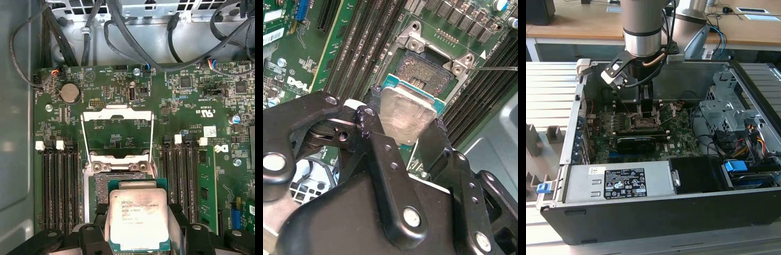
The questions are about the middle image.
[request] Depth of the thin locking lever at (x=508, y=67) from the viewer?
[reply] It's 0.146 m away.
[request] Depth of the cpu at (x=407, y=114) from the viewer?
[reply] It's 0.146 m away.
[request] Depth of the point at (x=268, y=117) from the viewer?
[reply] It's 0.072 m away.
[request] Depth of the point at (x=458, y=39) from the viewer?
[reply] It's 0.178 m away.
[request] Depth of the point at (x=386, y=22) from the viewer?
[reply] It's 0.171 m away.
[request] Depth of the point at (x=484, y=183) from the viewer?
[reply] It's 0.107 m away.
